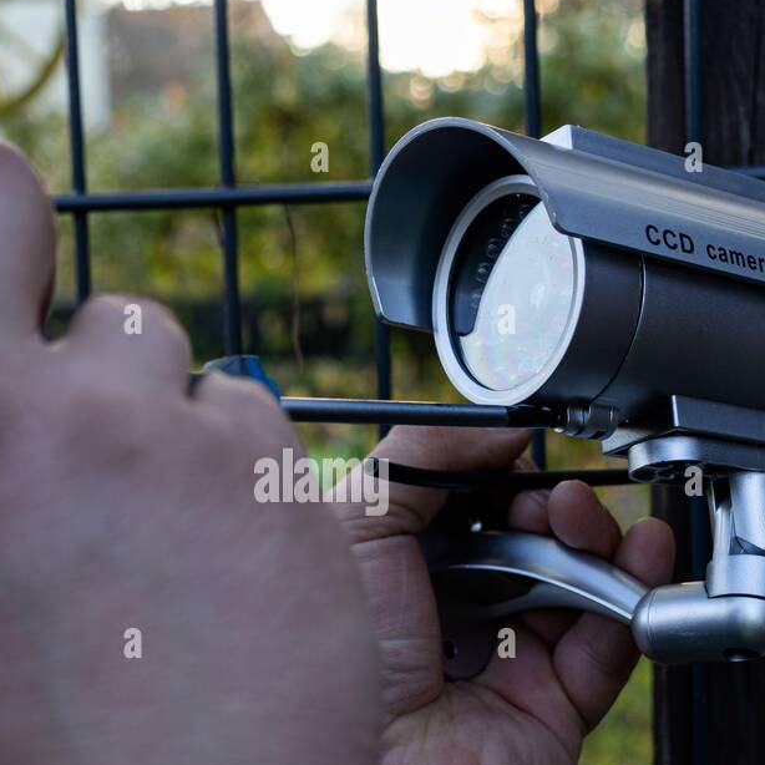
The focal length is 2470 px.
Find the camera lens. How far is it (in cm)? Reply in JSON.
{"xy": [508, 288], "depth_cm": 55.9}
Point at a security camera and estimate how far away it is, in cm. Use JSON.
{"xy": [638, 358], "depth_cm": 53.6}
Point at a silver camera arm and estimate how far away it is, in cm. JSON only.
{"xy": [618, 596], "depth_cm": 58.8}
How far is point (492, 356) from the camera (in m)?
0.56
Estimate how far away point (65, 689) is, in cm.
37.4
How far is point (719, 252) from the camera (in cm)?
54.2
